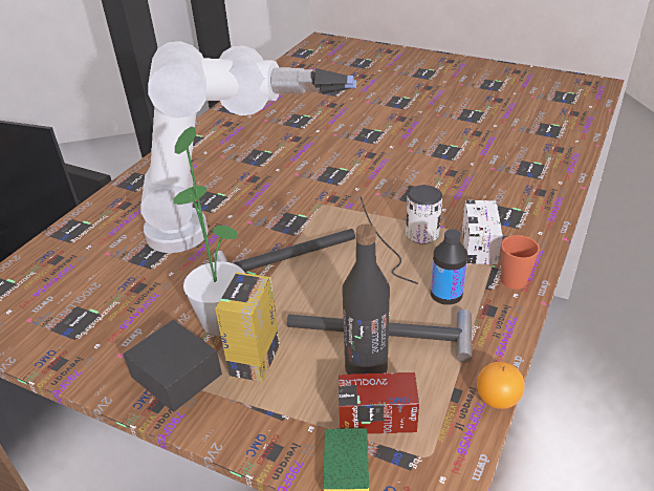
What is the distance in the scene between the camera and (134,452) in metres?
2.115

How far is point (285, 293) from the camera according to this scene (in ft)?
4.254

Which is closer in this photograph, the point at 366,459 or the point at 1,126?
the point at 366,459

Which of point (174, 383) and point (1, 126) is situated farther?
point (1, 126)

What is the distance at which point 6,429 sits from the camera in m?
2.213

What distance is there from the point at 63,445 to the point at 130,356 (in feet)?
4.194

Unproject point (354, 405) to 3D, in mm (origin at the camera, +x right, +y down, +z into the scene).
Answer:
(43, 245, 978)

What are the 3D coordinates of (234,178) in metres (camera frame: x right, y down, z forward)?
(-0.234, -0.168, 1.644)

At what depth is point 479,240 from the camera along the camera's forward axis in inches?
51.36

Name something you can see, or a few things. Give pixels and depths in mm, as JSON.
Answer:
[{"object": "hammer", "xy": [290, 251], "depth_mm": 1367}, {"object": "bottle", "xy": [366, 308], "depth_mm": 997}, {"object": "box", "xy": [173, 364], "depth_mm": 1077}]

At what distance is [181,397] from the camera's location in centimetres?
107.5

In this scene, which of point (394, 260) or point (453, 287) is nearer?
point (453, 287)

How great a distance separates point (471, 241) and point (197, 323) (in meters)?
0.569

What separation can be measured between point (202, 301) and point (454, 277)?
0.465 m

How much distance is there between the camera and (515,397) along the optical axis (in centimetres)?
101.1

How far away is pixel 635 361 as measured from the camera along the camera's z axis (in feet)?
7.609

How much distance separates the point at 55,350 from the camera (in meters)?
1.200

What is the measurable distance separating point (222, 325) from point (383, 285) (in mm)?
271
